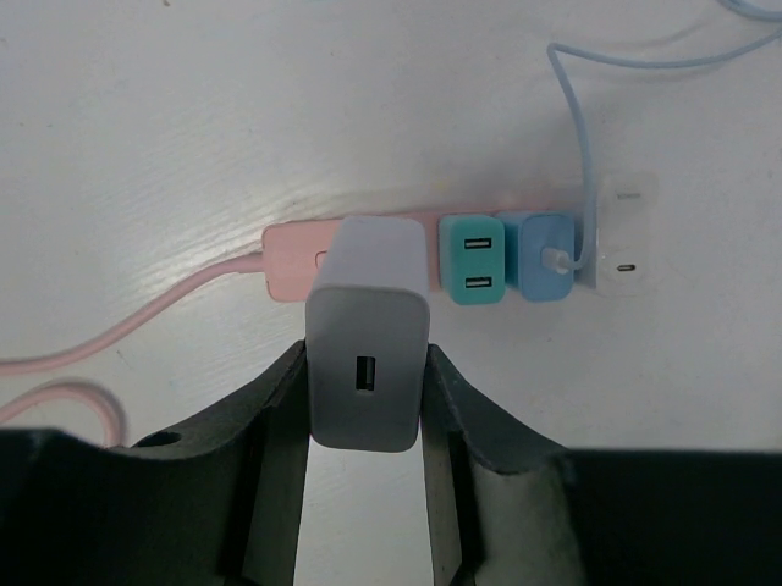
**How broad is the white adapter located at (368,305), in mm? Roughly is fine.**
About 32 mm across.

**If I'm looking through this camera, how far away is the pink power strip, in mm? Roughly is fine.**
It's about 259 mm away.

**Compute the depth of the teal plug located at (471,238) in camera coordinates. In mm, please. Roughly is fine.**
Roughly 218 mm from the viewpoint.

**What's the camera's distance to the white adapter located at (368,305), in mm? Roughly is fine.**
Looks like 121 mm.

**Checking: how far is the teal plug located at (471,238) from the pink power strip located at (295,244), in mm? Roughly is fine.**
Looks like 98 mm.

